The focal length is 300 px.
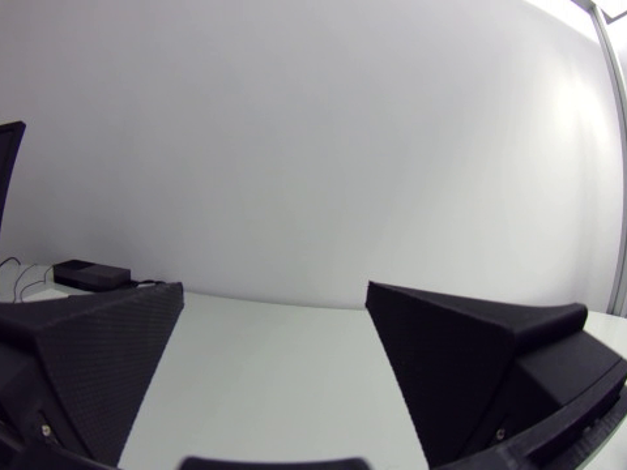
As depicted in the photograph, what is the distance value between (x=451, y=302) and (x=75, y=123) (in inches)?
45.40

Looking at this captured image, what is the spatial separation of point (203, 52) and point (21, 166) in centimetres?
92.0

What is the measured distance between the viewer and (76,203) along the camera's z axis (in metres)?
0.771

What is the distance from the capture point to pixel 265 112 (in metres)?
0.743

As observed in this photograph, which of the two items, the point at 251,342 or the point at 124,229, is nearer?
the point at 251,342

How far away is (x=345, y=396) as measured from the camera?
416mm

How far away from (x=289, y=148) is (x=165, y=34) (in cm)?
57.1

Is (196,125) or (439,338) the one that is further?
(196,125)

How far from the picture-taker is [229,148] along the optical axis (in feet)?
2.480

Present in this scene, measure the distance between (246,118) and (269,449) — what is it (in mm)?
748

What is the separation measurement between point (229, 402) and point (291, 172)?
0.573 meters

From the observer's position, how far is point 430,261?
80.0 centimetres

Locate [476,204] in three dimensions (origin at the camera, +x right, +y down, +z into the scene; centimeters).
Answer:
(48.2, -8.0, 77.8)

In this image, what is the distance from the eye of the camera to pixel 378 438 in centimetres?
31.8

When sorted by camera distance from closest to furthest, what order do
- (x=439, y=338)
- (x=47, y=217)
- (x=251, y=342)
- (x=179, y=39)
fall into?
1. (x=439, y=338)
2. (x=251, y=342)
3. (x=179, y=39)
4. (x=47, y=217)

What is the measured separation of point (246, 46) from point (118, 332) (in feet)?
2.865

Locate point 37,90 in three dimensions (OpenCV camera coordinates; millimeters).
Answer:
(-1114, -580, 701)

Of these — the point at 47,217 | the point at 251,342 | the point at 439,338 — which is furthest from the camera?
the point at 47,217

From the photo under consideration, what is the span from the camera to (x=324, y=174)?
0.767 m

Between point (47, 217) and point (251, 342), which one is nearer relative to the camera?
point (251, 342)

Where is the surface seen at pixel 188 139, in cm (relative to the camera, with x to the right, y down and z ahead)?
(-34.7, -26.9, 75.1)

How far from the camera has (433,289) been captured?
31.94 inches

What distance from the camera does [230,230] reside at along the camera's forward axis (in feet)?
2.587
